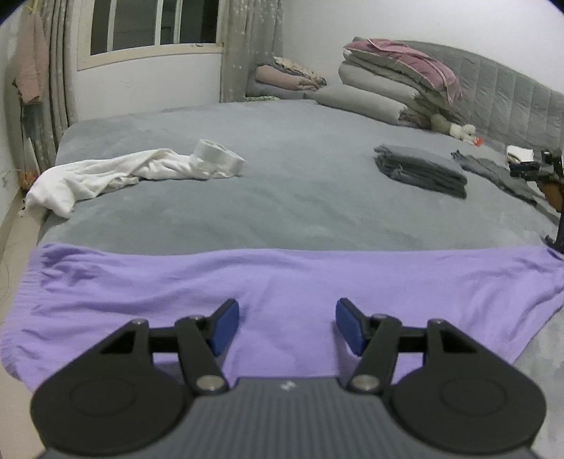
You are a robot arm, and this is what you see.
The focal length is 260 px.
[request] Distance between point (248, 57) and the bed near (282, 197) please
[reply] Taking depth into account, point (248, 57) and the bed near (282, 197) are 253.8 cm apart.
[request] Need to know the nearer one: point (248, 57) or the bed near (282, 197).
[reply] Of point (248, 57) and the bed near (282, 197), the camera is closer to the bed near (282, 197).
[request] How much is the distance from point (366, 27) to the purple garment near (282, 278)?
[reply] Point (366, 27) and the purple garment near (282, 278) sit about 252.1 cm from each other.
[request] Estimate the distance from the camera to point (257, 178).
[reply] From the lens, point (257, 178) is about 38.1 cm away.
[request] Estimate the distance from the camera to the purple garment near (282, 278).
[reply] Looking through the camera, the purple garment near (282, 278) is about 19.4 cm away.
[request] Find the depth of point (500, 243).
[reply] Point (500, 243) is at a depth of 30.7 cm.
